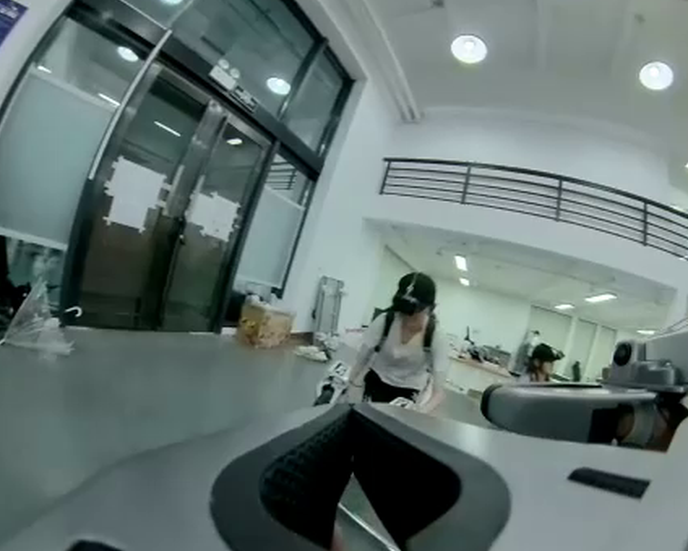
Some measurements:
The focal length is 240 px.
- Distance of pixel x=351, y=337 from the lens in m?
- About 4.67 m.
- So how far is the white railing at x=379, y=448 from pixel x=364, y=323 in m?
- I can't answer that: there isn't a white railing in the photo.
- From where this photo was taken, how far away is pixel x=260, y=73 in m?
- About 2.48 m.
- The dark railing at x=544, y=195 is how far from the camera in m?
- About 3.11 m.
